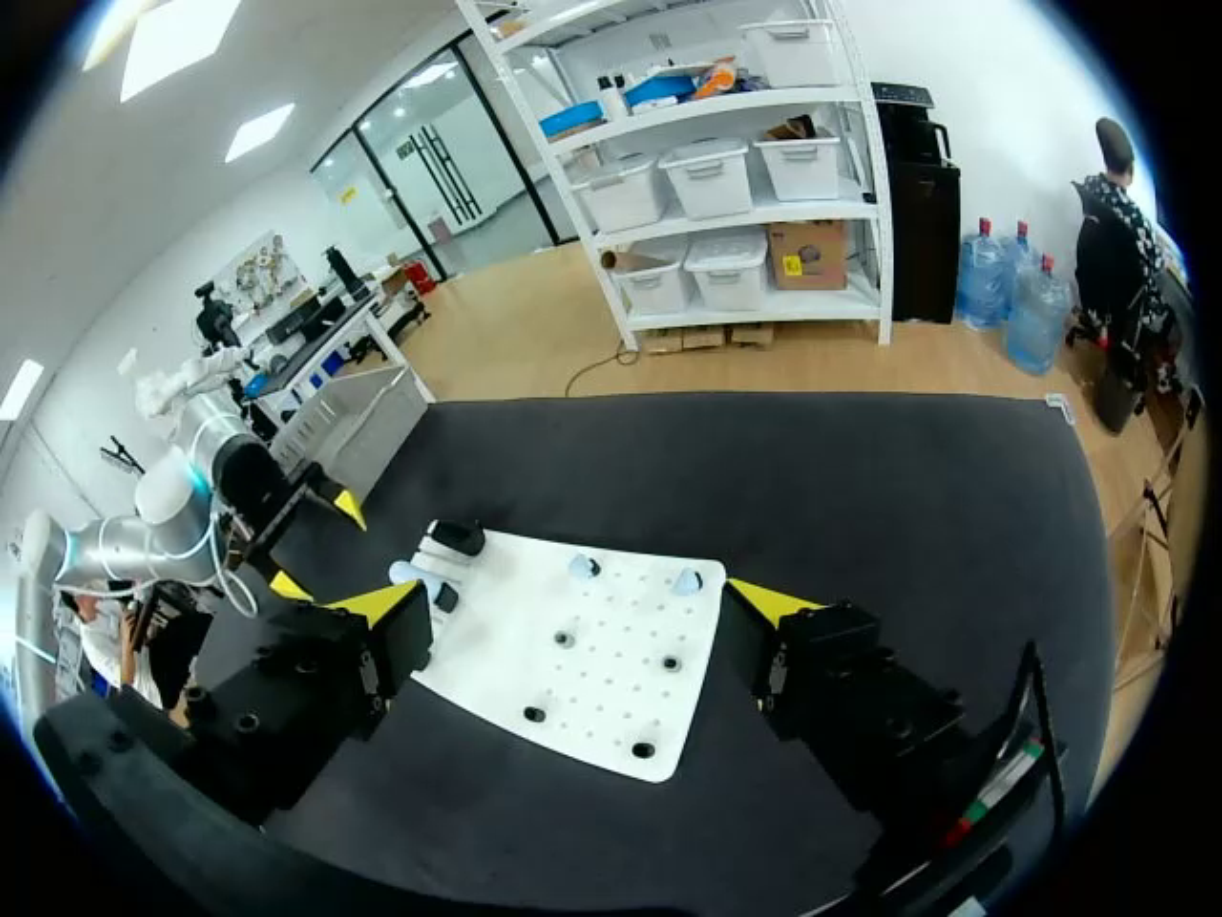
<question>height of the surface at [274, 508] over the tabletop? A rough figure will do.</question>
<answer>approx. 14cm</answer>
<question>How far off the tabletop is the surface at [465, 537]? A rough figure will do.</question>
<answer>approx. 4cm</answer>
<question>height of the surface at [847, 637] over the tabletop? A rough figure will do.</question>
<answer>approx. 19cm</answer>
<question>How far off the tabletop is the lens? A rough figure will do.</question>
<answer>approx. 27cm</answer>
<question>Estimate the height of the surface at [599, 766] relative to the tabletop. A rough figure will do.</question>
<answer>approx. 0cm</answer>
